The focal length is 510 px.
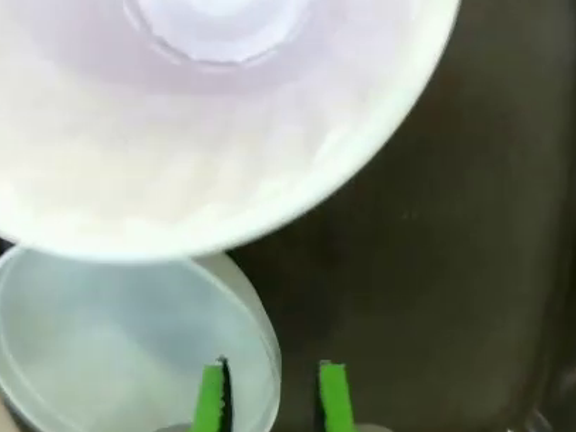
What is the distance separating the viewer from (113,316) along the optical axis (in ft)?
0.604

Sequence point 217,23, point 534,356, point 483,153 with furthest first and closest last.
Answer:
point 534,356 > point 483,153 > point 217,23

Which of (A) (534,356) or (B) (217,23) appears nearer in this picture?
(B) (217,23)

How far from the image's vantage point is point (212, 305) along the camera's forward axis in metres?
0.169

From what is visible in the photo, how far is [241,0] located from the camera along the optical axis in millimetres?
158

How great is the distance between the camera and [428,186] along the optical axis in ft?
0.617

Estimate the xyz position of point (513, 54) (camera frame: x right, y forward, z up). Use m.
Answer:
(0.080, 0.165, 0.058)

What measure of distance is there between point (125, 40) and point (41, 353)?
12.4 cm

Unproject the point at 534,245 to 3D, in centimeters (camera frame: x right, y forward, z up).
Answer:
(10.3, 19.7, -1.1)

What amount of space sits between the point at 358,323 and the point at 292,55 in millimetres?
117

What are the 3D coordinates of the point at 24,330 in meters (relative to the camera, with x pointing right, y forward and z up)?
(-0.102, 0.176, -0.043)

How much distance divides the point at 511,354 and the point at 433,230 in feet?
0.264

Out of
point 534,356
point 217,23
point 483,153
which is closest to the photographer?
point 217,23

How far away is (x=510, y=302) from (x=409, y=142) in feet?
0.286

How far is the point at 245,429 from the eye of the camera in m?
0.174

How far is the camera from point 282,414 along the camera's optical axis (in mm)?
240

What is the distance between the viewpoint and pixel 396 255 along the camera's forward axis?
201mm

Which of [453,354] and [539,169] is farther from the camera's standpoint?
[453,354]

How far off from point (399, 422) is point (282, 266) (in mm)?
108

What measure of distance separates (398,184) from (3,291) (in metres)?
0.150

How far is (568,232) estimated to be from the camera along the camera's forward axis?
7.60 inches

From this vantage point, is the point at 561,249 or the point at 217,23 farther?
the point at 561,249

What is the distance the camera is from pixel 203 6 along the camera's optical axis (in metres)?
0.159
